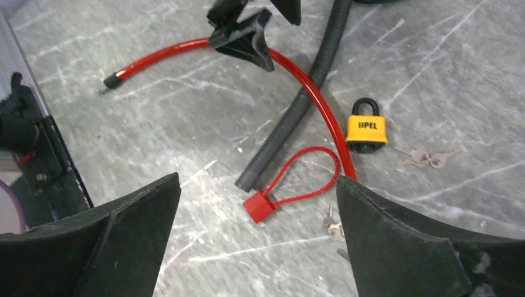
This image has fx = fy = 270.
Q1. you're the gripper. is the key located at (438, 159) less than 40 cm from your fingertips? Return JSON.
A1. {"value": true}

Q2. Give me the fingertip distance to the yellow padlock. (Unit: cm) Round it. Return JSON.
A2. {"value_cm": 22}

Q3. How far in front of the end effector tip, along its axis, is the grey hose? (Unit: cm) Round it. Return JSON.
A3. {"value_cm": 17}

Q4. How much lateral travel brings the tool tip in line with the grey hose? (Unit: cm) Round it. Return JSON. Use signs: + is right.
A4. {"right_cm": 3}

